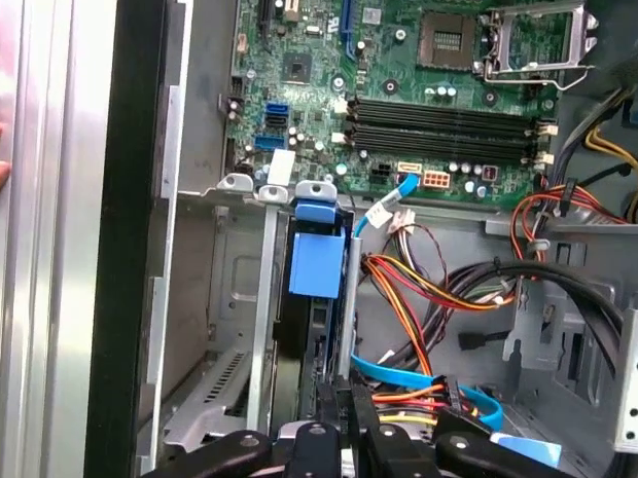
Of pixel 130,417 and pixel 545,114, is the latter farther from the camera? True or false?
True
Find the distance between pixel 521,226 and the camera. Answer in cm. Reply in plain English.
Along the camera's viewing axis, pixel 521,226 is 31.4 cm out.
Pixel 187,329 — depth, in cm? Reply in plain English.
Seen from the camera, pixel 187,329 lies at a depth of 26.6 cm.
